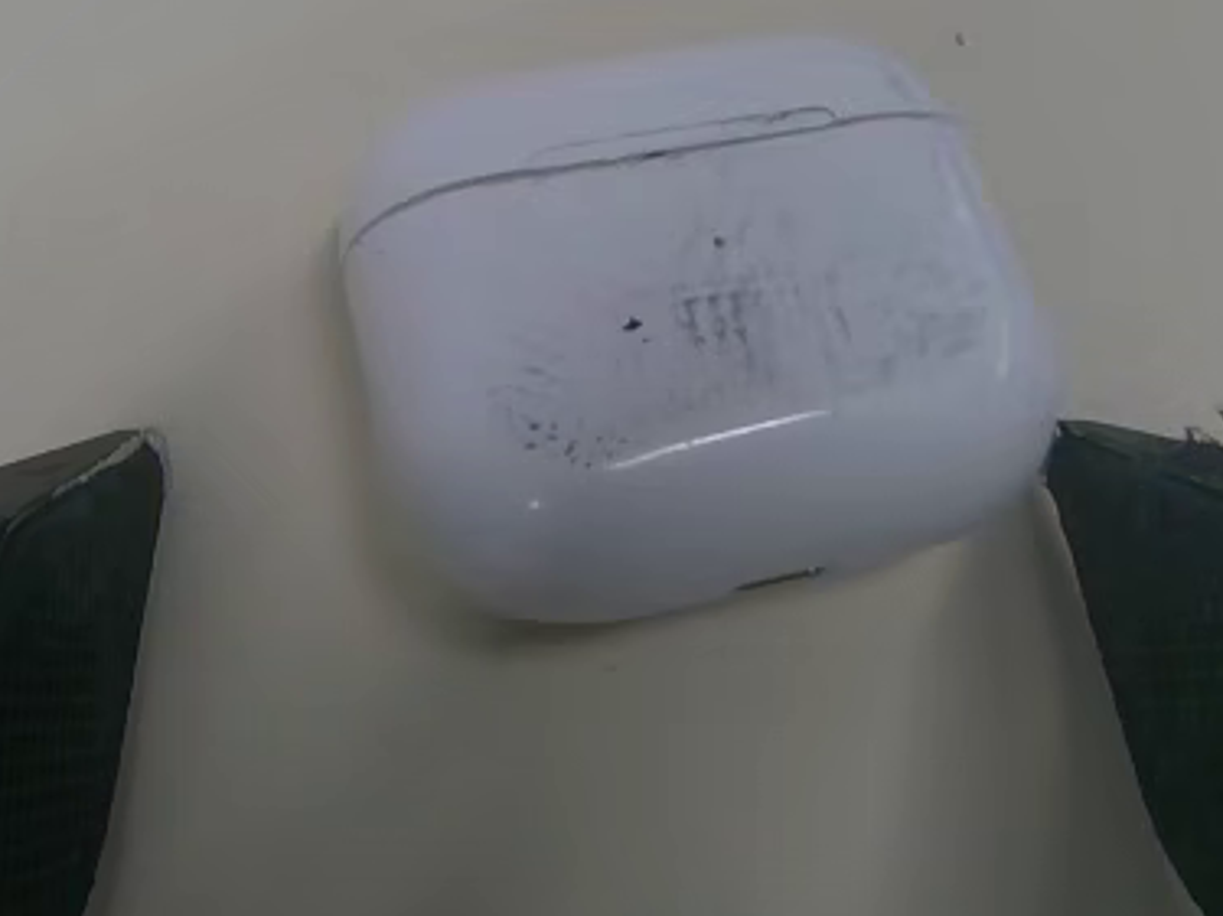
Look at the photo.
Any idea how wide the earbud case near column 696, row 330 is?
1.8 inches

Could you estimate how far the earbud case near column 696, row 330 is from the camera?
3.4 inches

